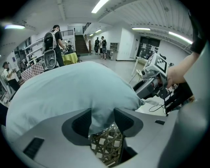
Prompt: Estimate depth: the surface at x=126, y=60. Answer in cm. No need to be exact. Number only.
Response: 383

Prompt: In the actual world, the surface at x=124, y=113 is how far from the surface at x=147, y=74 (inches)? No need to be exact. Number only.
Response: 7

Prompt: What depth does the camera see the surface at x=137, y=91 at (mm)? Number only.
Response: 140

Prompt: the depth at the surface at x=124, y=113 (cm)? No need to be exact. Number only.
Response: 7

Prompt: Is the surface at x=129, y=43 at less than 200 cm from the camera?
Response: no

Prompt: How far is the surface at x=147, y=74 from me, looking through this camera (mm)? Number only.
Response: 155

